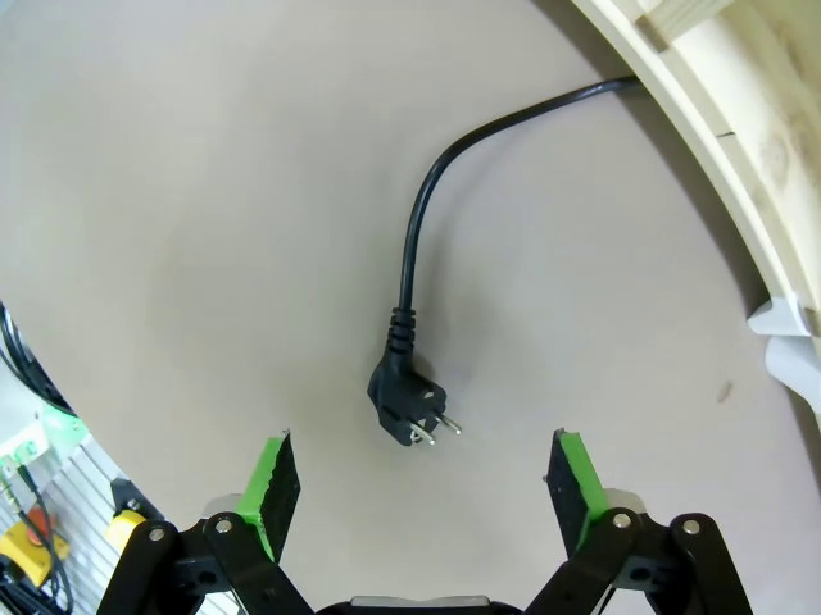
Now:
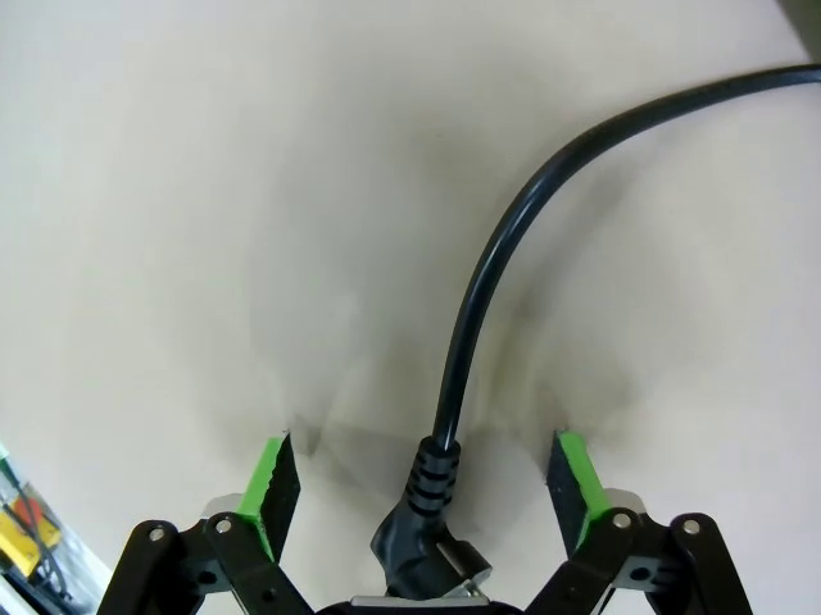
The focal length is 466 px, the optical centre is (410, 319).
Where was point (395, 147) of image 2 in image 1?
[374, 153]
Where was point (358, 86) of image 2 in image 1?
[353, 123]
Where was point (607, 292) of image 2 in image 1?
[494, 219]
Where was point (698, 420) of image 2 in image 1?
[570, 296]
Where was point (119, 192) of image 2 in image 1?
[207, 185]
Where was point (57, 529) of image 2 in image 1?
[66, 543]
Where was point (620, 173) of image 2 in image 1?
[492, 156]
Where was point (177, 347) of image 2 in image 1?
[242, 279]
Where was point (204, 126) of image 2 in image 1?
[266, 145]
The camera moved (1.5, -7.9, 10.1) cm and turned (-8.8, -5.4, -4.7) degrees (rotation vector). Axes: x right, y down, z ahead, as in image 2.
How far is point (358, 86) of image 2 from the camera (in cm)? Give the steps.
Match in image 1: (353, 123)
Lens distortion: too large to triangulate
Depth by eye ≈ 12.0 cm
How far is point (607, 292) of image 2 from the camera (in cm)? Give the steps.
Match in image 1: (494, 219)
Lens distortion: too large to triangulate
Depth by eye ≈ 13.1 cm
